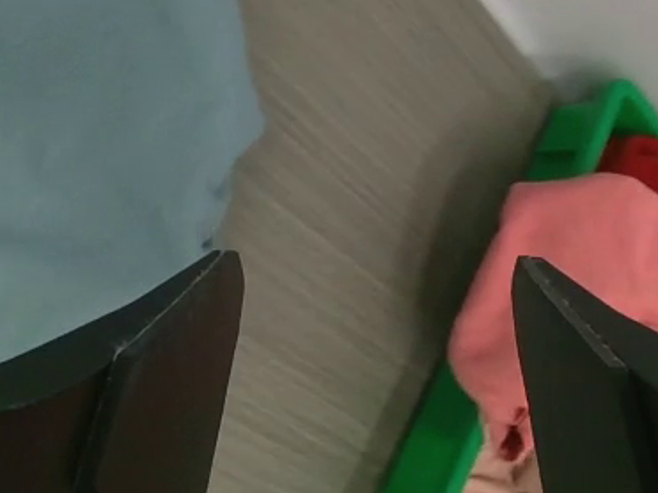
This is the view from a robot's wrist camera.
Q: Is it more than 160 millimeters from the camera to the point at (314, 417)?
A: Yes.
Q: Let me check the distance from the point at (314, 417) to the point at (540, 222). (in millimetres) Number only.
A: 167
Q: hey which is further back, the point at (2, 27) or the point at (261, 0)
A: point at (261, 0)
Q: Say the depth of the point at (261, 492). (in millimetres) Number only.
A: 389
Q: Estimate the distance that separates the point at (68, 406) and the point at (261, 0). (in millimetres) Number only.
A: 325
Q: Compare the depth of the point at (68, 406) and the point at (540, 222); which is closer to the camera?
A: point at (68, 406)
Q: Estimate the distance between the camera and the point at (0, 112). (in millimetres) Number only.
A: 302
